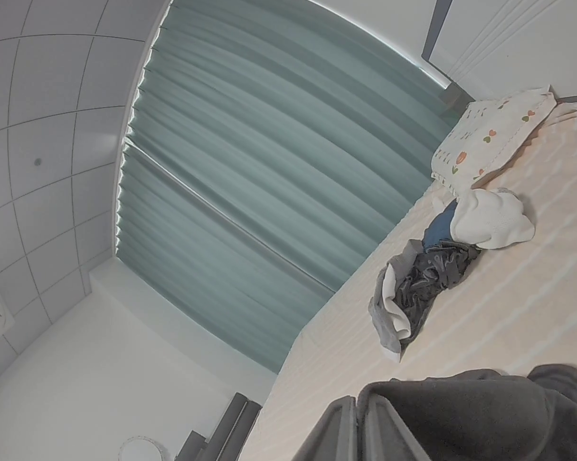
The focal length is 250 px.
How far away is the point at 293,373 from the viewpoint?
1.24 meters

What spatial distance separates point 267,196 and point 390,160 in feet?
3.16

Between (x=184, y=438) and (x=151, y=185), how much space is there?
2.70 m

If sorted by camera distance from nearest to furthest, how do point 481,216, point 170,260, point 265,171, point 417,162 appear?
1. point 481,216
2. point 417,162
3. point 265,171
4. point 170,260

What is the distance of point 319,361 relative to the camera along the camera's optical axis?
3.160 feet

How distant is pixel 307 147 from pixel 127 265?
2.91 metres

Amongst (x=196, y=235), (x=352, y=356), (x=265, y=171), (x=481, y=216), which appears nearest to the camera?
(x=481, y=216)

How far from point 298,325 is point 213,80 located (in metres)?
2.29

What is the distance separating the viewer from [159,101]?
2.06 metres

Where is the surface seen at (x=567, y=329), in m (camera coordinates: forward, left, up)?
(0.151, -0.319, -0.105)

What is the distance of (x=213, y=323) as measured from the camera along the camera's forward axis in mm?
2899

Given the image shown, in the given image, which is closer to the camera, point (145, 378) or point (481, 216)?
point (481, 216)

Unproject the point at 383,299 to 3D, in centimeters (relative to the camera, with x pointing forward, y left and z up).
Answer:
(50.8, -21.0, -15.3)

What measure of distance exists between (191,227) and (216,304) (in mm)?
911

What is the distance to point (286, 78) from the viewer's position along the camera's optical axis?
1608mm

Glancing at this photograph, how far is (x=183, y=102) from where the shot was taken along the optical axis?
197.6 cm

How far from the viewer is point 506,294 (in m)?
0.29

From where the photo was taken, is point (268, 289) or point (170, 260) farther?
point (170, 260)

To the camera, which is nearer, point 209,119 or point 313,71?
point 313,71

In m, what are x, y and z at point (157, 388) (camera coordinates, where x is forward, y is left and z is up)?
(2.476, 1.651, -1.752)

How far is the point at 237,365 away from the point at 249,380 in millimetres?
234

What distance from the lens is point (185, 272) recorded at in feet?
8.93

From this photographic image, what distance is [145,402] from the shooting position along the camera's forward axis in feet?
7.56
